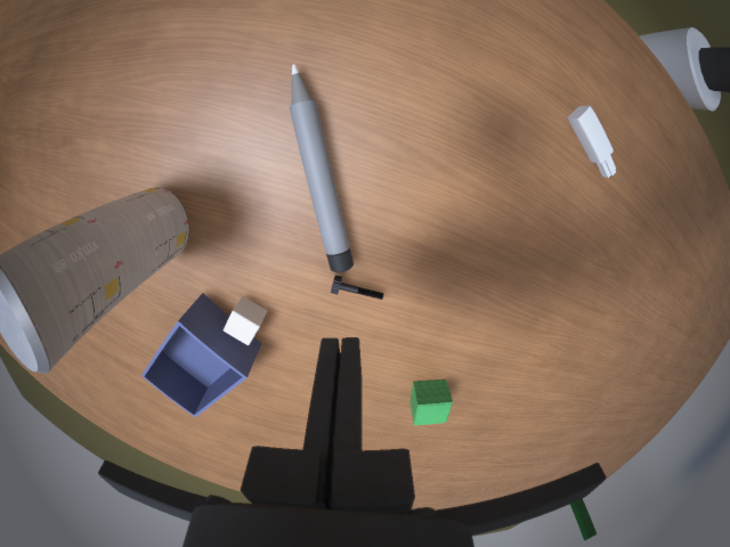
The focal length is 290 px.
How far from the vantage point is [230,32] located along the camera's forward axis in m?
0.117

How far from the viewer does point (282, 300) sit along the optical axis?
0.195 m

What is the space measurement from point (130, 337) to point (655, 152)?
51.8 cm

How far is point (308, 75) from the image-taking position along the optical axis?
13.4 cm

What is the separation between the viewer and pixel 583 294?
19.9 cm

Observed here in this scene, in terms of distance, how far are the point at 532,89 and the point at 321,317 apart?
21.2cm

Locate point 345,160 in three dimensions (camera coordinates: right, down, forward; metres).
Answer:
(-0.011, -0.065, 0.156)

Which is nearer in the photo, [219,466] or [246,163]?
[246,163]

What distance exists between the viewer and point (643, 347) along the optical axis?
0.780 ft

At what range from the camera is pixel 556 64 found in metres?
0.124

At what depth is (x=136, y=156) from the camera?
0.478 ft

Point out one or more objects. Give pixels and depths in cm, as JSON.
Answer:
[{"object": "tray", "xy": [195, 365], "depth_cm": 22.1}, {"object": "can", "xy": [84, 271], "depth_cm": 7.9}, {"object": "cube", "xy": [245, 320], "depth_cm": 17.7}, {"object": "bolt", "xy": [354, 288], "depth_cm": 18.3}, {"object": "marker", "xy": [319, 174], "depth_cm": 14.6}, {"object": "plug", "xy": [593, 139], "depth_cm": 13.2}]

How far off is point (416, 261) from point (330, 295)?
0.205 feet

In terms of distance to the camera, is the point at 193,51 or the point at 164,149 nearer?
the point at 193,51

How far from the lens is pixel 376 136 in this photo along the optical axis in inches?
5.92

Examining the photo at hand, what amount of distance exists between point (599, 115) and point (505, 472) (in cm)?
47.7

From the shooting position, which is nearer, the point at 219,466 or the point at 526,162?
the point at 526,162

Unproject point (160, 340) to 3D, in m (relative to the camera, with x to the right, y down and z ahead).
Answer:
(-0.188, 0.061, 0.213)
